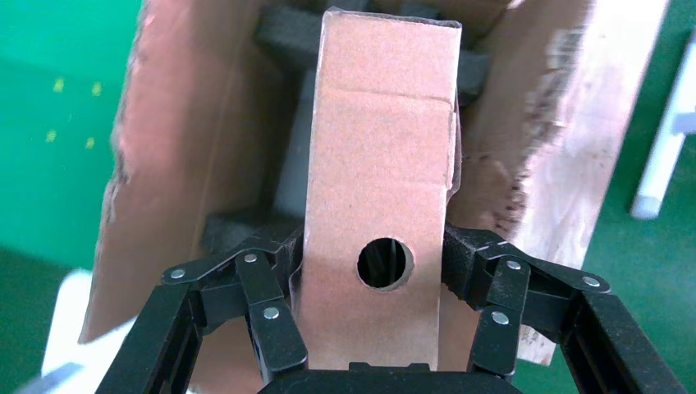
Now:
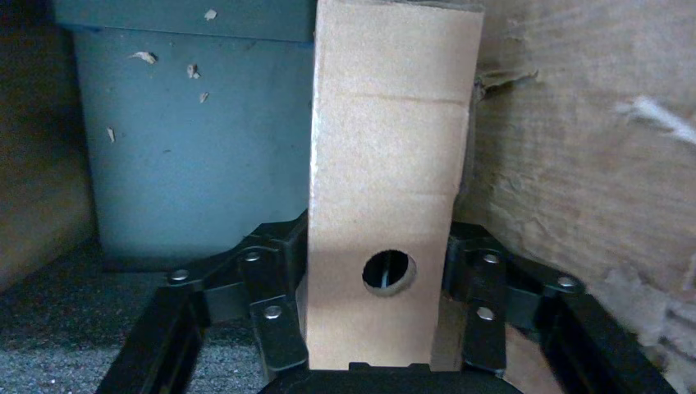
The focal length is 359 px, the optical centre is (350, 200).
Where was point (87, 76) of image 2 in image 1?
[299, 120]
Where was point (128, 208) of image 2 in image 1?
[293, 188]
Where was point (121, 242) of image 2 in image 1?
[282, 205]
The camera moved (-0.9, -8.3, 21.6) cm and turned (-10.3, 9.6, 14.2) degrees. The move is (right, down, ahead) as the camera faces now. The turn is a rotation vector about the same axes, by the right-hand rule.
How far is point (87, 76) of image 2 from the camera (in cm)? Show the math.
In image 1: (299, 120)
Lens distortion: small
Corrected for the turn = (299, 120) rotated by (10.3, -9.6, -14.2) degrees = (202, 69)
Parallax in x = 202 − 87 = 115 px
Pixels from centre = 202 − 350 = -148 px
Depth = (focal length × move right − pixels from centre × move ahead) ÷ parallax = (359 × (-0.9) − (-148) × 21.6) ÷ 115 = (-323.1 − (-3196.8)) ÷ 115 = 2873.7 ÷ 115 = 25.0 cm
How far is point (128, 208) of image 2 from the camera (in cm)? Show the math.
In image 1: (293, 188)
Lens distortion: small
Corrected for the turn = (293, 188) rotated by (10.3, -9.6, -14.2) degrees = (218, 144)
Parallax in x = 218 − 128 = 90 px
Pixels from centre = 218 − 350 = -132 px
Depth = (focal length × move right − pixels from centre × move ahead) ÷ parallax = (359 × (-0.9) − (-132) × 21.6) ÷ 90 = (-323.1 − (-2851.2)) ÷ 90 = 2528.1 ÷ 90 = 28.1 cm
